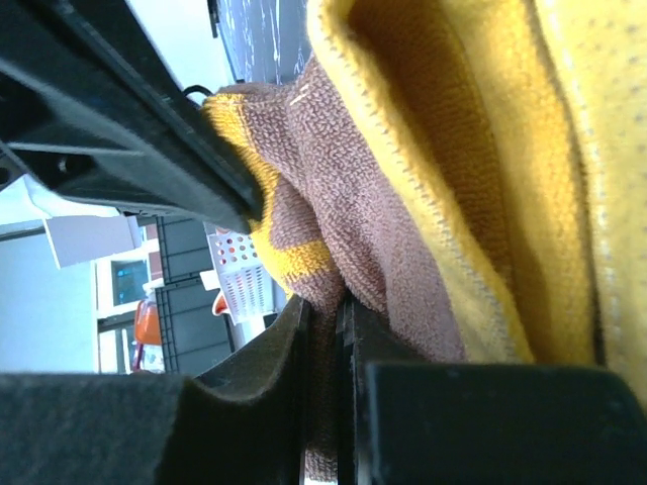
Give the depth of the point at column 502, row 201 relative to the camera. around 7.5 cm
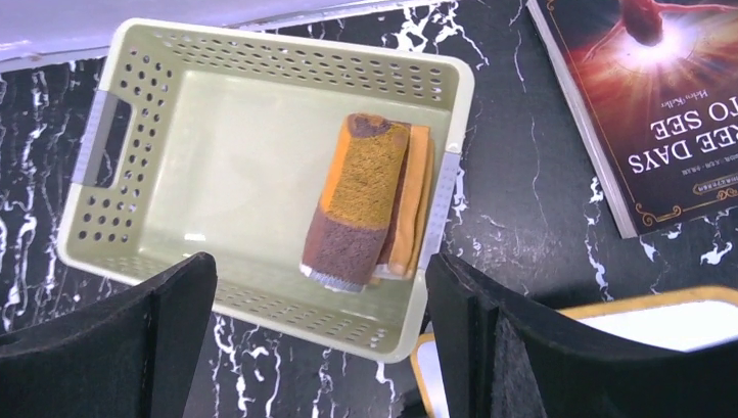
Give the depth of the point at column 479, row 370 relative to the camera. around 9.9 cm
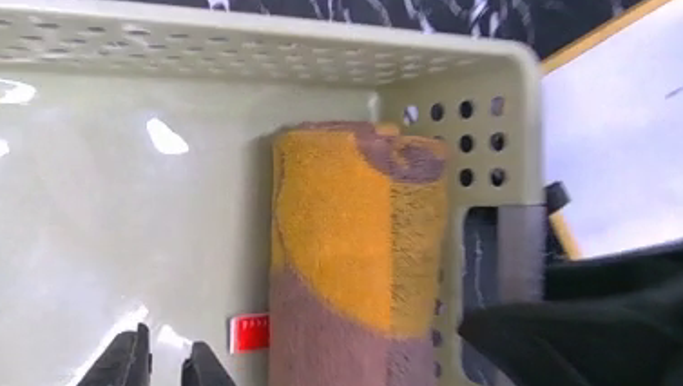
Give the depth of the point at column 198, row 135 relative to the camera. around 33.5 cm
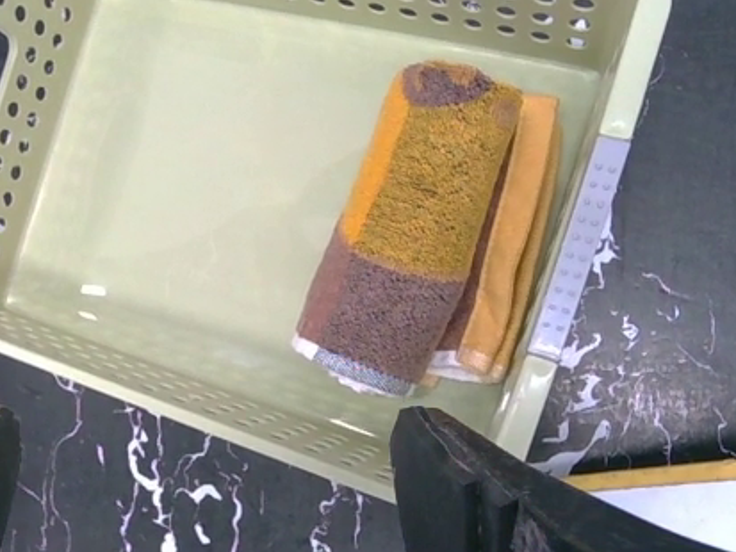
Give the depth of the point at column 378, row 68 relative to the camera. around 38.6 cm
